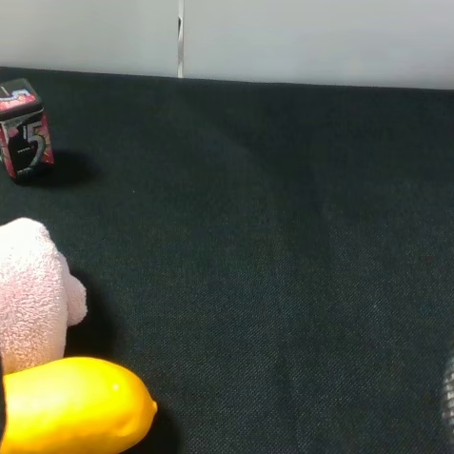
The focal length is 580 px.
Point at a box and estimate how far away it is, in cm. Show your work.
Location: (12, 107)
Opposite edges: (5, 82), (34, 174)
Size in pixels = √((34 - 5)² + (174 - 82)²) = 96 px
Actual size ≈ 8.3 cm
Distance = focal length · actual size / size in pixels = 580 · 8.3 / 96 = 50.1 cm
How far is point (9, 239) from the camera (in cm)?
38.9
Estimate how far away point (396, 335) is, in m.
0.442
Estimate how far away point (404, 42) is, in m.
0.654
